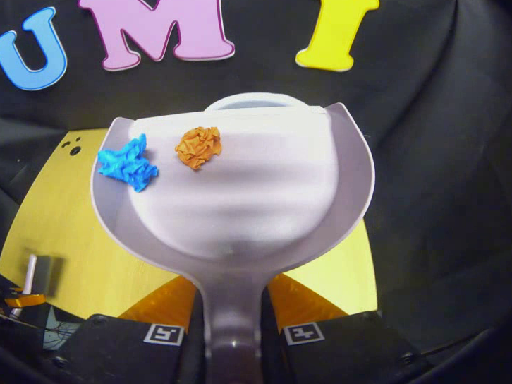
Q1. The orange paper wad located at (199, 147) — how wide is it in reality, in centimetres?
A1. 4.2

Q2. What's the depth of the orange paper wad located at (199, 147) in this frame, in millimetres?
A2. 182

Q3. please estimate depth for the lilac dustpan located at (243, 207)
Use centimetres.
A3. 16.4

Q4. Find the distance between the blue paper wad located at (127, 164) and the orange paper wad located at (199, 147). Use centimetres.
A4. 6.1

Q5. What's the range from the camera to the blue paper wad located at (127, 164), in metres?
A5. 0.169

